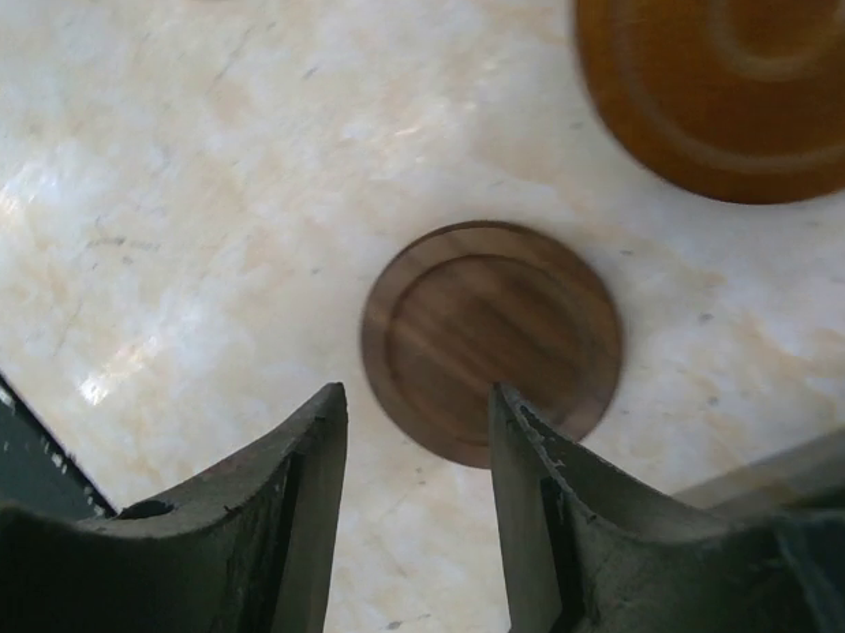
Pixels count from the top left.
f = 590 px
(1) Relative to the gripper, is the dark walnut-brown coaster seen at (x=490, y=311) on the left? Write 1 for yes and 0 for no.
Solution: 0
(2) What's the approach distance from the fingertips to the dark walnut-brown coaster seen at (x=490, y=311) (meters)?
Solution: 0.049 meters.
